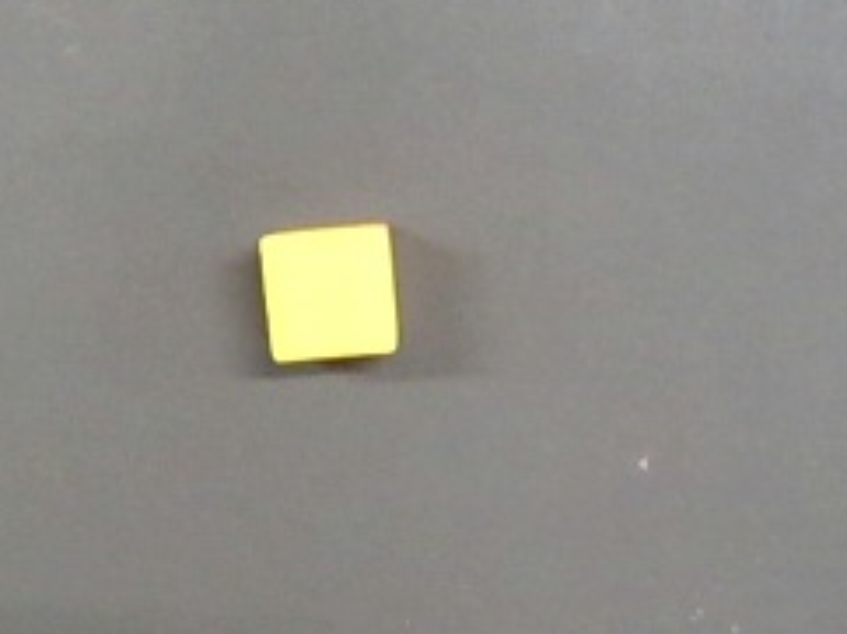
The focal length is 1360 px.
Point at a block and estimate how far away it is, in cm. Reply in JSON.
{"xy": [330, 295], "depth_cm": 52.9}
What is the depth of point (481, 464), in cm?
59.1
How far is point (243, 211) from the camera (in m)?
0.576
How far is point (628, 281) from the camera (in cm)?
57.3
